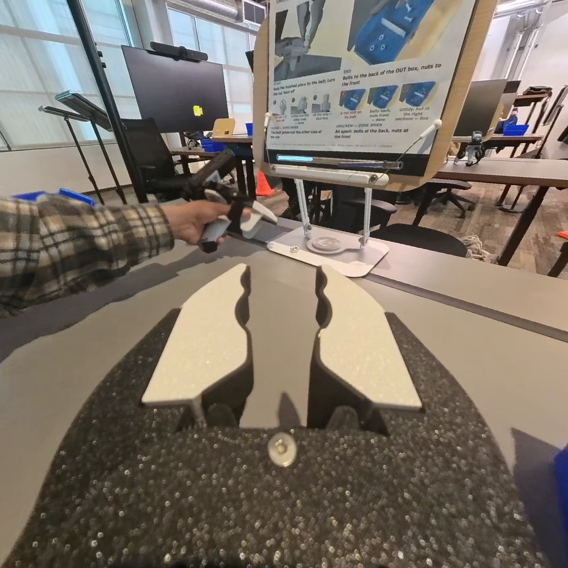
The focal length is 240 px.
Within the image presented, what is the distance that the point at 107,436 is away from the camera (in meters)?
0.054

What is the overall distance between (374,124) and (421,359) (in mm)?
366

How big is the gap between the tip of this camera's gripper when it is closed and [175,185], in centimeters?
256.1

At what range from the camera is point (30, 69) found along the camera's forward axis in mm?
3327

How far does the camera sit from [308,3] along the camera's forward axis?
0.337 m

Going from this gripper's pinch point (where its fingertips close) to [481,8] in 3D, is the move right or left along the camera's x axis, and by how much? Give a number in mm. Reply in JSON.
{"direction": "right", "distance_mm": 203}

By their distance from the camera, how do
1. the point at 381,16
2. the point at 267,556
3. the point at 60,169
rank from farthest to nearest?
the point at 60,169, the point at 381,16, the point at 267,556

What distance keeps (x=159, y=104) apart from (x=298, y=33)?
14.282 ft

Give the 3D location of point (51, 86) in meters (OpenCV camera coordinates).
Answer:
(-3.444, -2.927, 3.527)

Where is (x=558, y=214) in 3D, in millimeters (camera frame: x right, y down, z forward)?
(3154, -797, 2739)

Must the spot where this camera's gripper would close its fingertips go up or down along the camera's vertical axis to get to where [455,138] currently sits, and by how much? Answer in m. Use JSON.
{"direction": "up", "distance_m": 0.915}

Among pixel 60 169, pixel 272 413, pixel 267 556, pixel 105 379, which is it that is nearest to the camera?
pixel 267 556

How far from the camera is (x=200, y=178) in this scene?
447 mm

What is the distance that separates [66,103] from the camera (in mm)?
1518

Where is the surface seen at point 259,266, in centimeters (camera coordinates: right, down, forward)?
(-4.8, -3.2, 45.4)

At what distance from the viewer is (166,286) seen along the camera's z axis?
16.03 inches

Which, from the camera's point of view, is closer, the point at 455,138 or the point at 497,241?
the point at 455,138

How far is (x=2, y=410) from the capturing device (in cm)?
23.4

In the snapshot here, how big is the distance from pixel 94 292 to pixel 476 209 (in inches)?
151.48

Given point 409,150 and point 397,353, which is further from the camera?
point 409,150

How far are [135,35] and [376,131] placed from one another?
6.090 meters

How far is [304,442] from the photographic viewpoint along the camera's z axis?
0.050 m

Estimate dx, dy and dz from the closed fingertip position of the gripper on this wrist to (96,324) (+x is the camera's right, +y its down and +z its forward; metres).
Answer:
(-0.262, 0.065, 0.190)

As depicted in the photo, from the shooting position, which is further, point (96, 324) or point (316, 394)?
point (96, 324)

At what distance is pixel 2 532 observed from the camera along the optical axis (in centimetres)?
16.2

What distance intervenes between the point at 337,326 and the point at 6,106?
5.539 meters

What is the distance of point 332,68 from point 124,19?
19.786 ft
